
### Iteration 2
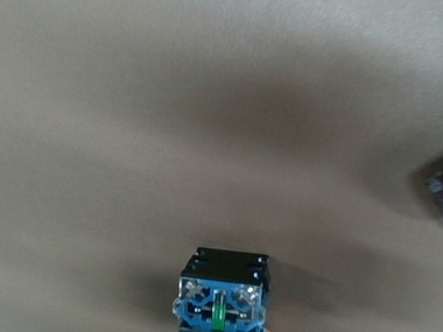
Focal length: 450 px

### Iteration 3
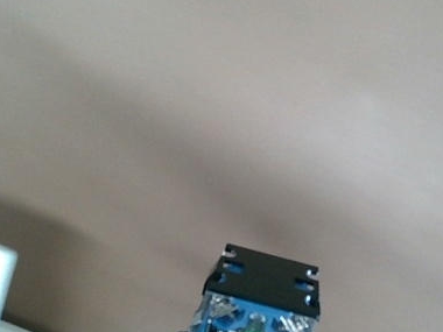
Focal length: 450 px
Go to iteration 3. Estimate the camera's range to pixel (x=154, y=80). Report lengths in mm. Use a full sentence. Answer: As far as I can tell, pixel (x=154, y=80) is 416mm from the camera.
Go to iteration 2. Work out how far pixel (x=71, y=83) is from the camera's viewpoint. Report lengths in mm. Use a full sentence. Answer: The depth of pixel (x=71, y=83) is 193mm.
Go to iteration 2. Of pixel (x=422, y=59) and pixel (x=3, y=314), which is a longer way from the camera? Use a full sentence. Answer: Between pixel (x=422, y=59) and pixel (x=3, y=314), the object deeper in the scene is pixel (x=3, y=314).
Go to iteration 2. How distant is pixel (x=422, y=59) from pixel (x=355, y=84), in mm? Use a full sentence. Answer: distance from pixel (x=355, y=84) to pixel (x=422, y=59) is roughly 26mm
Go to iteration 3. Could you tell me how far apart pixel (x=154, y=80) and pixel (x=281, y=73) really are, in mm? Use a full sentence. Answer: Measured in 3D, the distance from pixel (x=154, y=80) to pixel (x=281, y=73) is 113mm.
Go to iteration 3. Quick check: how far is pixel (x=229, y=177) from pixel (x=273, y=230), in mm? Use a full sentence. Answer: A straight line from pixel (x=229, y=177) to pixel (x=273, y=230) would be 61mm long.
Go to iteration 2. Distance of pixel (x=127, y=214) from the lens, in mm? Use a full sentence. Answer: The distance between the lens and pixel (x=127, y=214) is 204mm.
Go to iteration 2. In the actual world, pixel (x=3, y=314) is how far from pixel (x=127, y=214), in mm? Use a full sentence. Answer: The segment joining pixel (x=3, y=314) and pixel (x=127, y=214) has a length of 86mm.
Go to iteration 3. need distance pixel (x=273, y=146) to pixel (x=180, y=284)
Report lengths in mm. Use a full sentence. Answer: Pixel (x=273, y=146) and pixel (x=180, y=284) are 153mm apart.
